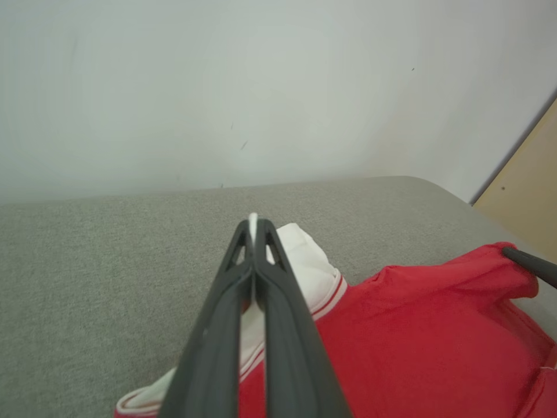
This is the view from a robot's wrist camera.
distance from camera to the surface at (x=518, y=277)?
31.8cm
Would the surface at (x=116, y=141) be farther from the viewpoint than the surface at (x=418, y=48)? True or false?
false
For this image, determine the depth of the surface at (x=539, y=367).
27.5cm
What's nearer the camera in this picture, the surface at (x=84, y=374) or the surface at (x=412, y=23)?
the surface at (x=84, y=374)
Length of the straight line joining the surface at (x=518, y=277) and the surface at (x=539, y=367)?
8.6cm
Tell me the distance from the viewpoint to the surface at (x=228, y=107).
45.3cm
